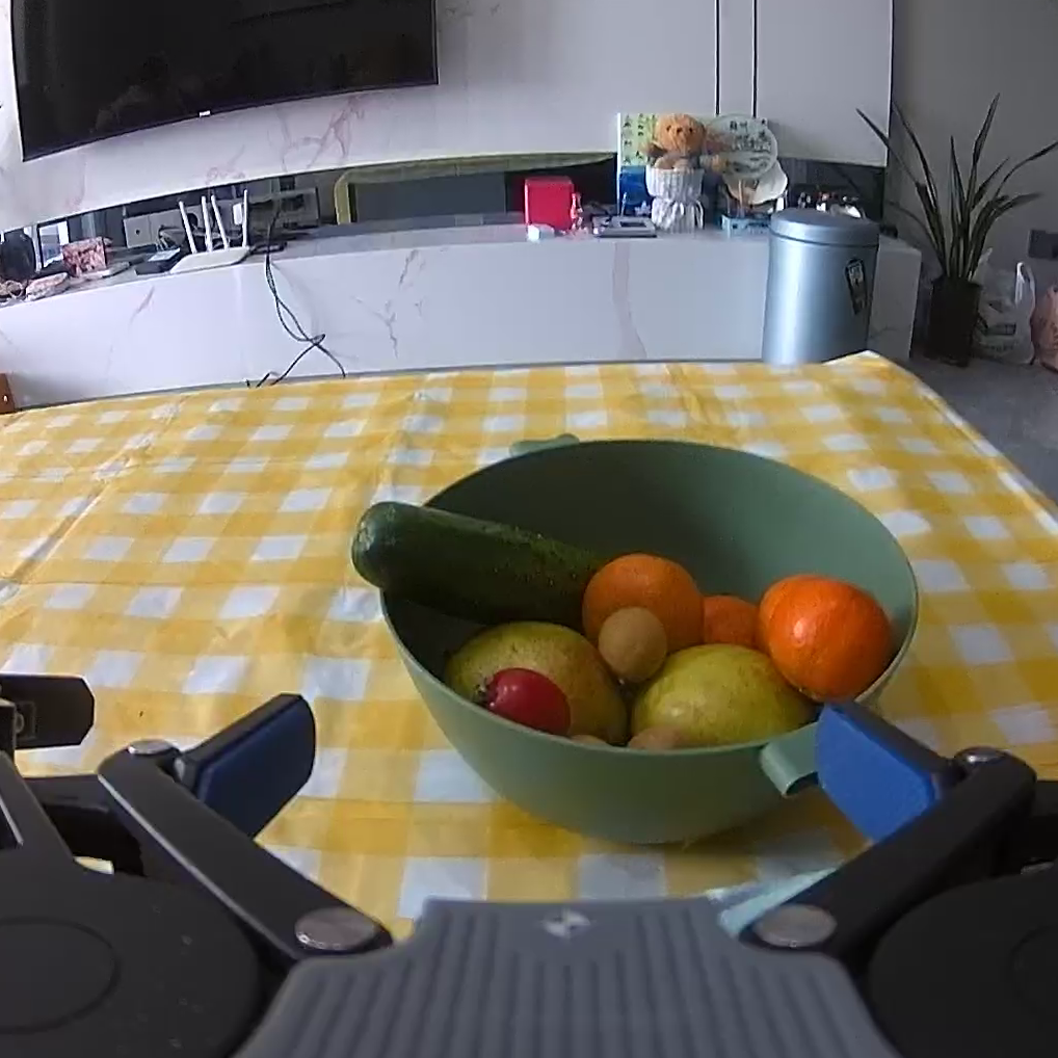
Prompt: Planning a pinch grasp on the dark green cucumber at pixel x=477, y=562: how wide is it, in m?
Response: Looks like 0.036 metres.

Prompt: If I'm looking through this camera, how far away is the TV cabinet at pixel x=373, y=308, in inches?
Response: Estimated at 69.8 inches.

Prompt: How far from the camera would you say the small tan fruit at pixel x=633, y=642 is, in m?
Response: It's about 0.267 metres away.

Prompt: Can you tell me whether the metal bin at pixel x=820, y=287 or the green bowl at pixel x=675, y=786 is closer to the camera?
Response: The green bowl, I think.

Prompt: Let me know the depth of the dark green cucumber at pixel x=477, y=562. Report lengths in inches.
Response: Approximately 10.7 inches.

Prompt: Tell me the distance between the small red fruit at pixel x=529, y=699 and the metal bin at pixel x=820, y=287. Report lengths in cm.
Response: That's roughly 153.1 centimetres.

